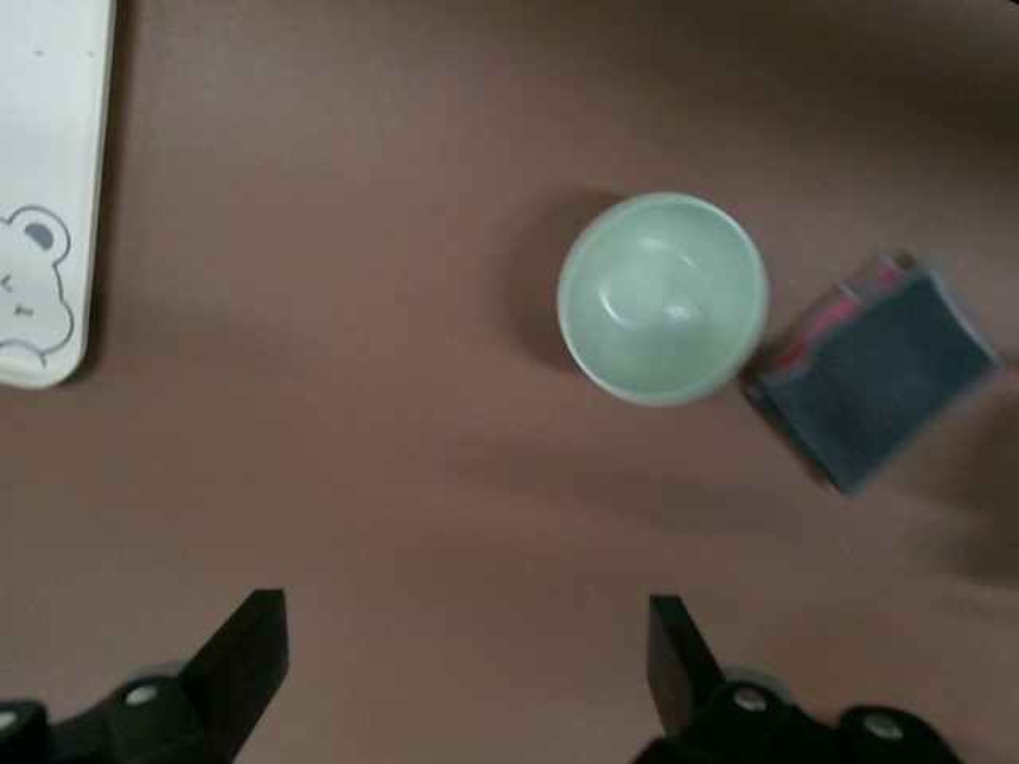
Does the dark sponge at (873,371) measure less than 8 centimeters from side to side?

no

How much distance separates the camera from the pale green bowl at (663,300)? Use centimetres.

40.0

The dark sponge at (873,371) — depth? Use centimetres.

41.5

